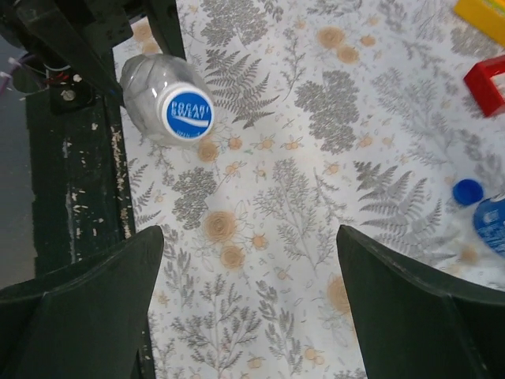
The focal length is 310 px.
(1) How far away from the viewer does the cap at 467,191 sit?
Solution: 14.3 inches
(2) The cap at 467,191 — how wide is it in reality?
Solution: 1.2 inches
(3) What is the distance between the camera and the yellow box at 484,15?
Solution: 16.6 inches
